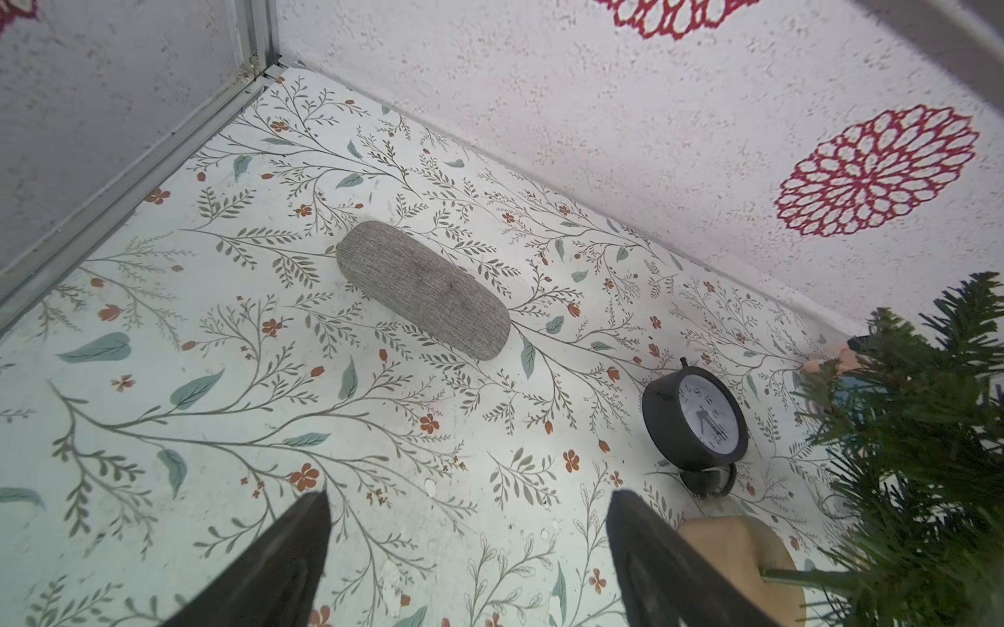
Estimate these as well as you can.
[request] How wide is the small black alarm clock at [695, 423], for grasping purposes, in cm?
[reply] Looks like 8.7 cm.
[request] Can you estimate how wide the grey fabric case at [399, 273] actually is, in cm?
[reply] About 5.8 cm.
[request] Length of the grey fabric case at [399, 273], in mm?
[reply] Best guess, 154 mm.
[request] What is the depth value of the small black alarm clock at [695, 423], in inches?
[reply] I'd estimate 12.2 in.
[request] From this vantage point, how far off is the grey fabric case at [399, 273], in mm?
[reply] Its depth is about 283 mm.
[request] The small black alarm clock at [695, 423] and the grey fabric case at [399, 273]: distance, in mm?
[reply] It comes to 285 mm.
